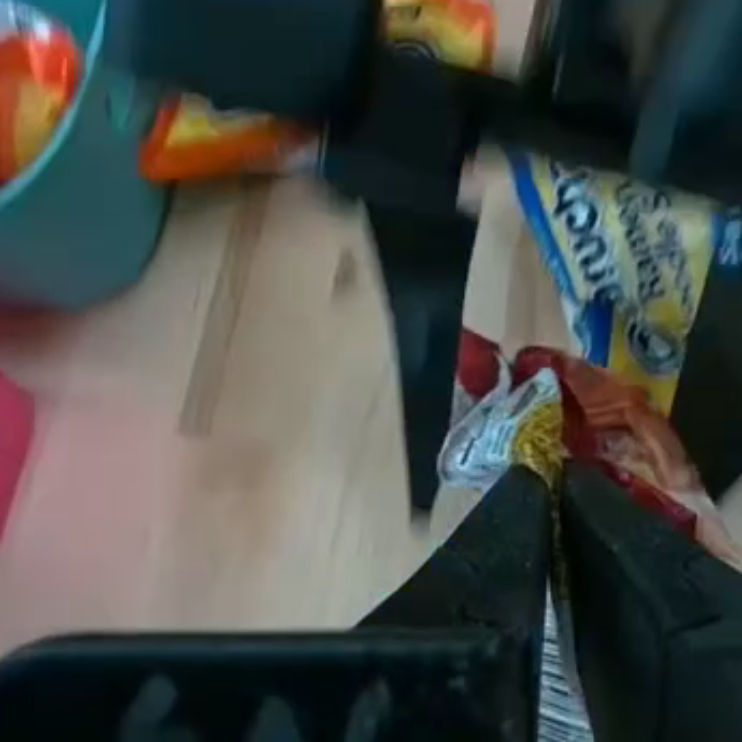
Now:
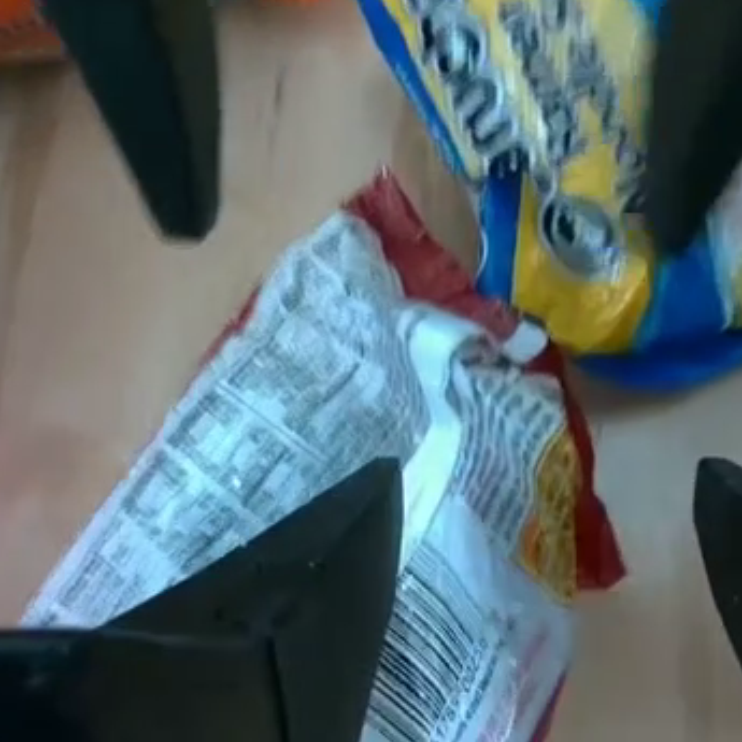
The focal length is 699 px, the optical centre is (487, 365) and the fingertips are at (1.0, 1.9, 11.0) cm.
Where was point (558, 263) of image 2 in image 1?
[636, 363]
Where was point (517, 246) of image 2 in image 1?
[610, 347]
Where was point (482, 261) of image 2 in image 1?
[582, 353]
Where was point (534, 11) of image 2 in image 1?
[637, 199]
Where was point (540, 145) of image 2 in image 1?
[633, 286]
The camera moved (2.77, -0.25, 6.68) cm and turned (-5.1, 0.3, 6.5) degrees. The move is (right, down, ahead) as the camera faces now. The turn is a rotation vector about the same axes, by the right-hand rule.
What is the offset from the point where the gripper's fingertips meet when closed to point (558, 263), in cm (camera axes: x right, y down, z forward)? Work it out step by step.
Match in image 1: (636, 363)
Lens distortion: small
With the camera's turn undone = (636, 363) rotated by (5.1, -0.3, -6.5) degrees = (628, 284)
Parallax in x = 628 - 558 = 70 px
Pixels from centre = 628 - 487 = 141 px
Depth = (focal length * move right - pixels from centre * move ahead) / parallax = (699 * 2.77 - 141 * 6.68) / 70 = (1936.23 - 941.88) / 70 = 994.35 / 70 = 14.2 cm
Right of the camera = (x - centre x) * depth / focal length = (558 - 487) * 14.2 / 699 = 1.4 cm
Down from the camera = (y - centre y) * depth / focal length = (263 - 365) * 14.2 / 699 = -2.1 cm
Offset = (right, down, depth) - fingertips = (1.4, -2.1, 14.2) - (1.0, 1.9, 11.0) = (0.4, -4.0, 3.2) cm
Between the fingers? no
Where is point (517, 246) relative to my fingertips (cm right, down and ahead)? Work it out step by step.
Match in image 1: (610, 347)
Lens distortion: small
With the camera's turn undone = (610, 347) rotated by (5.1, -0.3, -6.5) degrees = (601, 271)
Parallax in x = 601 - 517 = 84 px
Pixels from centre = 601 - 487 = 114 px
Depth = (focal length * move right - pixels from centre * move ahead) / parallax = (699 * 2.77 - 114 * 6.68) / 84 = (1936.23 - 761.52) / 84 = 1174.71 / 84 = 14.0 cm
Right of the camera = (x - centre x) * depth / focal length = (517 - 487) * 14.0 / 699 = 0.6 cm
Down from the camera = (y - centre y) * depth / focal length = (246 - 365) * 14.0 / 699 = -2.4 cm
Offset = (right, down, depth) - fingertips = (0.6, -2.4, 14.0) - (1.0, 1.9, 11.0) = (-0.4, -4.3, 3.0) cm
Between the fingers? no
